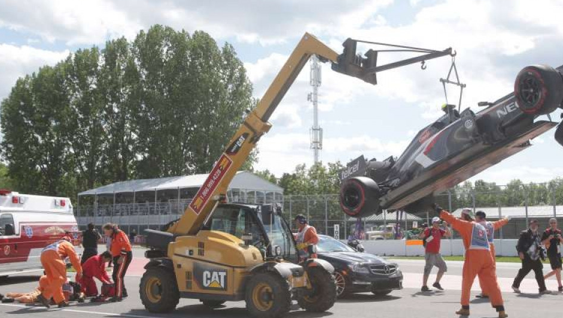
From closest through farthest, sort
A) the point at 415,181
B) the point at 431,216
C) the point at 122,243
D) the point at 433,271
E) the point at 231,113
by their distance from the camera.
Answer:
the point at 415,181, the point at 122,243, the point at 433,271, the point at 431,216, the point at 231,113

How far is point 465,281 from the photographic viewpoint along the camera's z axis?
33.5 feet

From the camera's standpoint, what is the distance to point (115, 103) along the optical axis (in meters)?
60.4

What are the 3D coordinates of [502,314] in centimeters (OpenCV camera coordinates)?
(368, 259, 1017)

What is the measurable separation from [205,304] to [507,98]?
6986 millimetres

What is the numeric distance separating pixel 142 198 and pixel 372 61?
44623mm

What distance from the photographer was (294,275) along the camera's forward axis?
10.4m

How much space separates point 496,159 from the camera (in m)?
10.3

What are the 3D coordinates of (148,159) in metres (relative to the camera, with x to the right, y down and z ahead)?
(-12.46, 0.08, 58.66)

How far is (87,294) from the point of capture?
13.5m

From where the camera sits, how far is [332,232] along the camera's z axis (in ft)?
113

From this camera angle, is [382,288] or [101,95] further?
[101,95]

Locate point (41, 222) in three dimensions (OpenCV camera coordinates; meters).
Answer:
(-6.98, 1.86, 18.32)

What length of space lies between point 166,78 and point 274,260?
161 ft

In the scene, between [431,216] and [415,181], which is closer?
[415,181]

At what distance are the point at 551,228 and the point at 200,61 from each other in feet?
156

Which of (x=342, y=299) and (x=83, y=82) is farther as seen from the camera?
(x=83, y=82)

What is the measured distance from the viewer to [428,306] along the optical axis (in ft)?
39.6

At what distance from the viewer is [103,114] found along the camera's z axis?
60.2 metres

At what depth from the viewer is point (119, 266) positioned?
13291 millimetres

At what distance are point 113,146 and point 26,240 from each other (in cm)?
4438

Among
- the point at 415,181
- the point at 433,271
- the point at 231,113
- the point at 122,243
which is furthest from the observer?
the point at 231,113

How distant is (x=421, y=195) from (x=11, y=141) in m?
58.2
